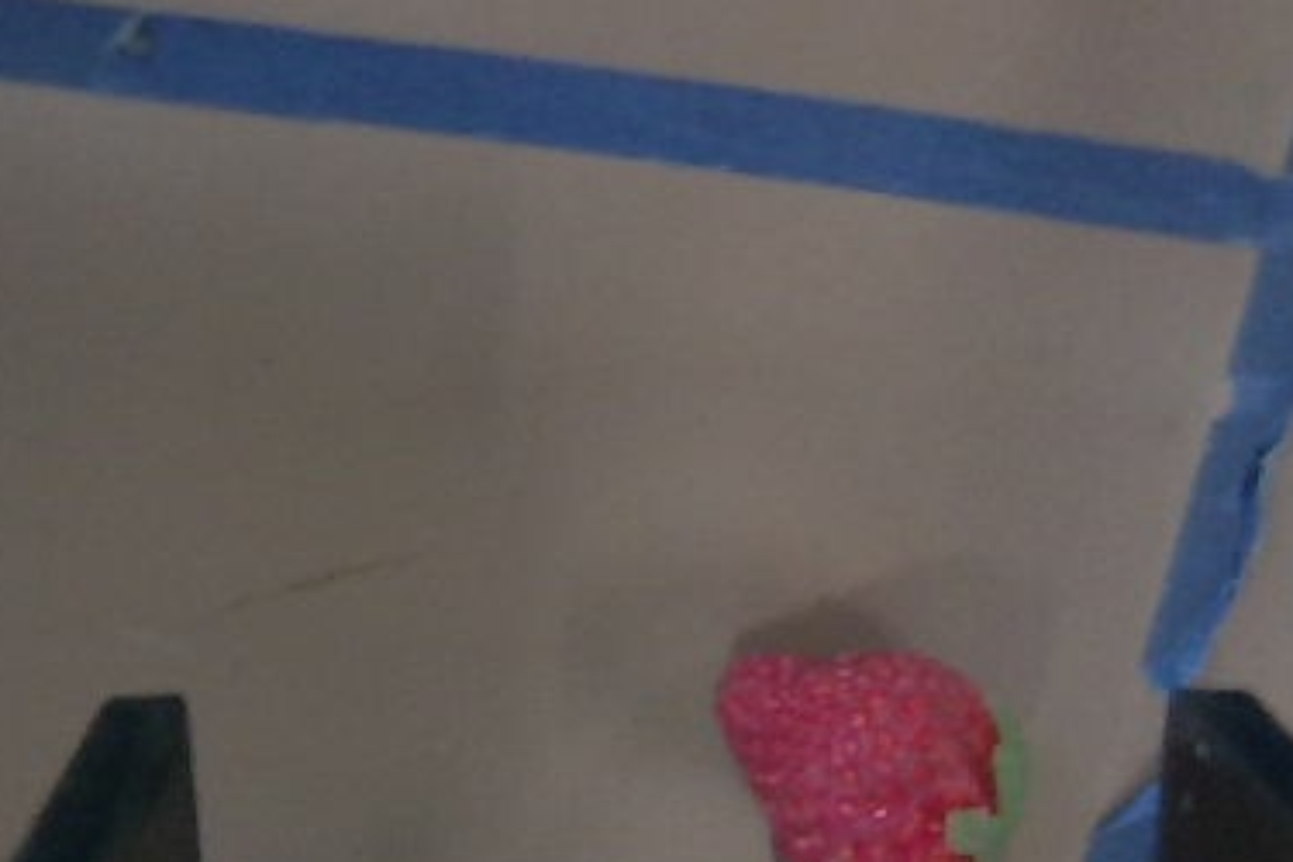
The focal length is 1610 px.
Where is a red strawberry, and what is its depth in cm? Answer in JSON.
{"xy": [860, 746], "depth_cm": 18.2}
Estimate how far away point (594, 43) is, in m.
0.181
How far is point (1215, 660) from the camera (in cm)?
20.4
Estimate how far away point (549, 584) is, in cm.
19.9
